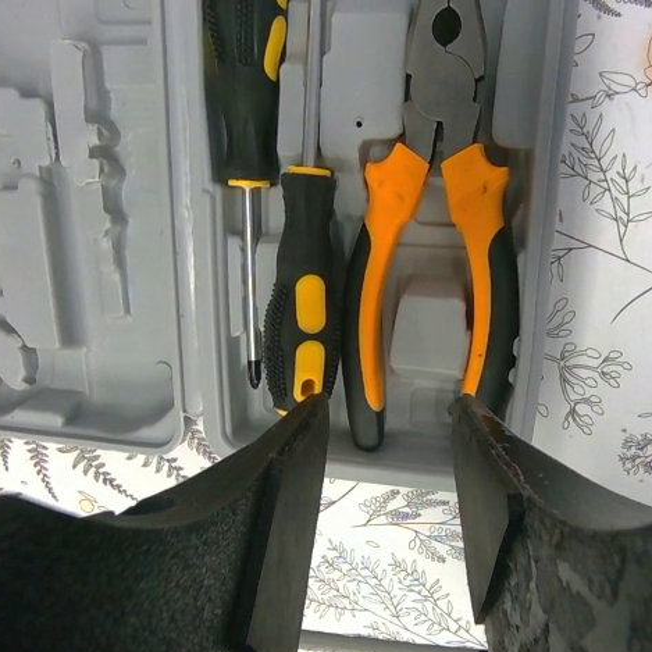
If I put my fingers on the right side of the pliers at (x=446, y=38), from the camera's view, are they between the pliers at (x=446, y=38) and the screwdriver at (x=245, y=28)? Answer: No.
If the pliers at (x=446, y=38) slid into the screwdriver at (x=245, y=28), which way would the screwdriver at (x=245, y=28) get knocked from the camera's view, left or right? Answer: Left.
